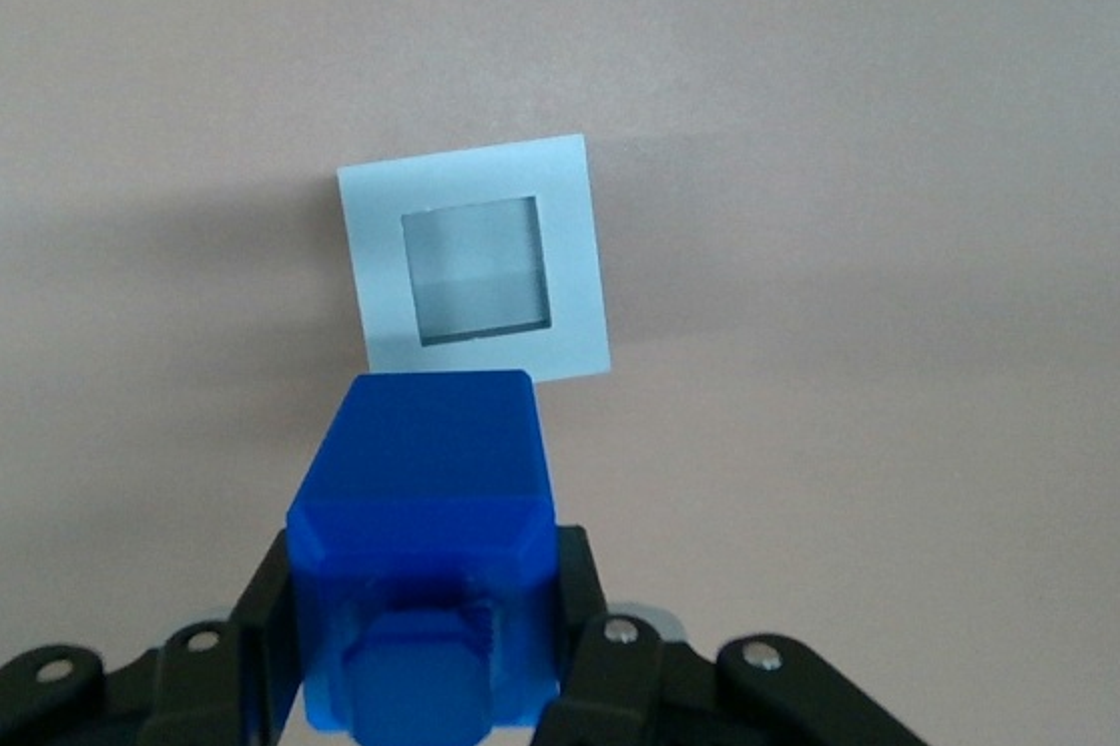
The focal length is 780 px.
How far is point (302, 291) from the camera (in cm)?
36.2
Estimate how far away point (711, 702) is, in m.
0.097
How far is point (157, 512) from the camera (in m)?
0.374
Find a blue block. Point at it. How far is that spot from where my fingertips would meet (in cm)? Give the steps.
Where the fingertips would meet: at (438, 545), depth ≈ 15.5 cm
Blue block: at (422, 534), depth ≈ 13.0 cm
Forward = object depth - fingertip depth = 13.0 - 15.5 = -2.5 cm
Right of the fingertips ≈ -0.1 cm
Down from the fingertips ≈ -1.0 cm
Total distance = √(forward² + right² + down²) = √((-2.5)² + (-0.1)² + (-1.0)²) = 2.7 cm
